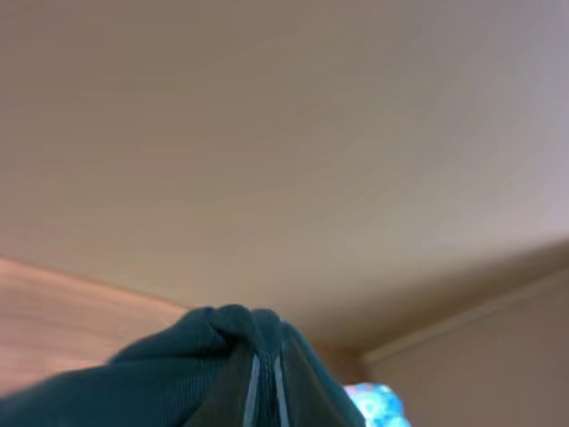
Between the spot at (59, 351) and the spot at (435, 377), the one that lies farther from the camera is the spot at (435, 377).
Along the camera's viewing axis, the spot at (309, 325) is 0.908 m out.
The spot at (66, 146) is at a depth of 0.452 m.
